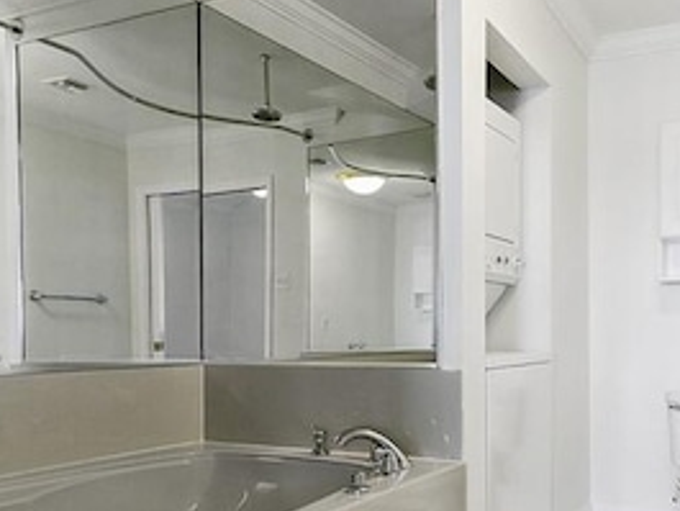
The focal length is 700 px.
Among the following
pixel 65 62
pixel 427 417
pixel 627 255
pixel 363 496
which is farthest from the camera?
pixel 627 255

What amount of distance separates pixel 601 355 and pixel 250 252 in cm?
171

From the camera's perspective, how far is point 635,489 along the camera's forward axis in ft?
10.1

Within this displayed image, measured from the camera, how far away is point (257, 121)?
291 centimetres

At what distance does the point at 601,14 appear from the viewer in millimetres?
3129

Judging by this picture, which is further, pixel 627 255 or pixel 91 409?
pixel 627 255

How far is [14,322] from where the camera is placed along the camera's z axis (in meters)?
2.35

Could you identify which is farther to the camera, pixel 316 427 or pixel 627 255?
pixel 627 255

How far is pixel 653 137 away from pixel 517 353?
4.28 ft

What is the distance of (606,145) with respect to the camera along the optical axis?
3337 millimetres

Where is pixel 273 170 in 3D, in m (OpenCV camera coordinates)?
(-0.24, -0.32, 2.89)

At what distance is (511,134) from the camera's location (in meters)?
2.71

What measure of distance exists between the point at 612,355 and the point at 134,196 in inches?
86.8

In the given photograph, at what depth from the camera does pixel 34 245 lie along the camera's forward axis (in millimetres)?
2485

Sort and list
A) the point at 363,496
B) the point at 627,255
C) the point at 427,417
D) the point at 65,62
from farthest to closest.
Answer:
the point at 627,255
the point at 65,62
the point at 427,417
the point at 363,496

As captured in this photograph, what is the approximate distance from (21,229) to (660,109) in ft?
8.81

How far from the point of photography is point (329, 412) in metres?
2.39

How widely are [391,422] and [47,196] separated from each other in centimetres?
140

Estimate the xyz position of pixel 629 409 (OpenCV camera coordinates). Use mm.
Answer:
(1386, 731, 3128)

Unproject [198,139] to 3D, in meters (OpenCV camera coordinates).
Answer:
(-0.52, -0.43, 2.93)

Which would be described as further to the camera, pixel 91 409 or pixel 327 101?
pixel 327 101

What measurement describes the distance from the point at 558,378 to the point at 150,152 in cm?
187

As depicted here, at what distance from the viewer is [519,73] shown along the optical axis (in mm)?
2792
